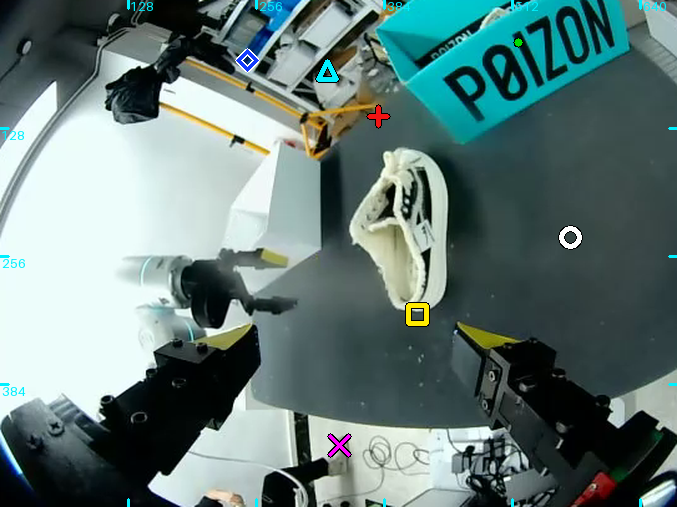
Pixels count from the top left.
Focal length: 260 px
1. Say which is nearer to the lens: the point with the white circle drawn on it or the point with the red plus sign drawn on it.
the point with the white circle drawn on it
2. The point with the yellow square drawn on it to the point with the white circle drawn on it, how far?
23.8 cm
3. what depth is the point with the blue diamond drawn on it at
178.7 cm
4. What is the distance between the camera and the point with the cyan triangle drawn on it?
209.7 cm
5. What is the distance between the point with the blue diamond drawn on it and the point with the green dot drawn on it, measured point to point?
240.6 cm
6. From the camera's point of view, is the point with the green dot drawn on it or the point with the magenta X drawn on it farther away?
the point with the magenta X drawn on it
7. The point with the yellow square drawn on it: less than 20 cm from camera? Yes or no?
no
